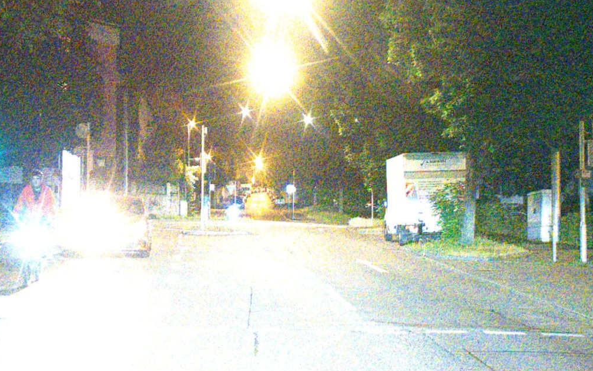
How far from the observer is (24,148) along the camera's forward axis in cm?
4944

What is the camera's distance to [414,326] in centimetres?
1168

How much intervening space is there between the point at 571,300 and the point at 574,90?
1477 cm

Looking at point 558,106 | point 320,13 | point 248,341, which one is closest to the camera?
point 248,341

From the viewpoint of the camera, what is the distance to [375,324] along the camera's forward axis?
38.8 feet

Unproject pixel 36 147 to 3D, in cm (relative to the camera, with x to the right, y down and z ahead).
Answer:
(-1321, -183, 4796)

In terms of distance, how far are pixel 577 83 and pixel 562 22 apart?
10.5 ft

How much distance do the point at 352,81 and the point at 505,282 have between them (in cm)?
3021

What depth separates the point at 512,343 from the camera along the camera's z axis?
34.5 feet

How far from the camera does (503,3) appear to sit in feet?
83.7

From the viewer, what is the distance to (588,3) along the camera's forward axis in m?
26.0

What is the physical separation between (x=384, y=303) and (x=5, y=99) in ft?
129

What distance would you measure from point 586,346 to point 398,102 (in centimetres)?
3292

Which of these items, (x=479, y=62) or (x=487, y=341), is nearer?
(x=487, y=341)

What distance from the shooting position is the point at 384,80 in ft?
142

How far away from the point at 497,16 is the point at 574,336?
50.6 ft

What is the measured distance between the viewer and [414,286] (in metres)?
17.5

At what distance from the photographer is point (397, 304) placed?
47.6 ft

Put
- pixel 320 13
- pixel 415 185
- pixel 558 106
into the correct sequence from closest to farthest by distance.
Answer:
pixel 558 106 → pixel 415 185 → pixel 320 13

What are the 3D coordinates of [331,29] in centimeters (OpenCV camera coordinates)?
(161, -693, 4414)

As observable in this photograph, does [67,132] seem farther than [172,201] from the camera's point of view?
No

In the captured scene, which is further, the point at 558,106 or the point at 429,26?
the point at 429,26

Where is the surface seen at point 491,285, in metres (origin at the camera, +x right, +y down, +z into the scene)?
(3.71, 1.82, 18.15)
